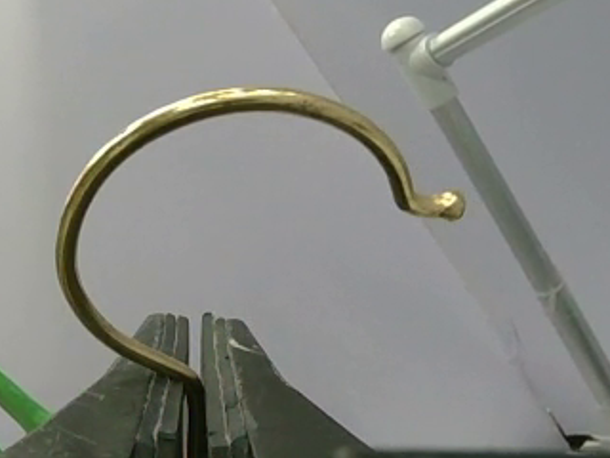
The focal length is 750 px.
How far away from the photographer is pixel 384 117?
977 mm

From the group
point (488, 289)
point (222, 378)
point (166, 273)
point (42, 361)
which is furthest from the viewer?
point (488, 289)

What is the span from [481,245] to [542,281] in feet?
1.411

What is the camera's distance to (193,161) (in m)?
0.883

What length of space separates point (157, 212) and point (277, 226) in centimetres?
15.3

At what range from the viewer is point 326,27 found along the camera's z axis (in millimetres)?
957

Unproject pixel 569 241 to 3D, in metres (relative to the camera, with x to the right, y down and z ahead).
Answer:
(0.292, 0.014, 0.887)

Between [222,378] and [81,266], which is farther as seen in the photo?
[81,266]

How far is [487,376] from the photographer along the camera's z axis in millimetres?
1034

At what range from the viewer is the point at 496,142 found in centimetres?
87.6

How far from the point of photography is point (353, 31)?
930mm

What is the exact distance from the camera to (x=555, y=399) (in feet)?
3.459

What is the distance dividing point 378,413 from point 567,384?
26.4 cm

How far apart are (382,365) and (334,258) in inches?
5.71

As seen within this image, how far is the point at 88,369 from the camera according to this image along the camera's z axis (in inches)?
30.56

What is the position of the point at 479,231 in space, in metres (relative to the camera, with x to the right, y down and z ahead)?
(0.214, 0.004, 0.974)

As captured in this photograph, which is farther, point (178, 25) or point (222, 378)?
point (178, 25)
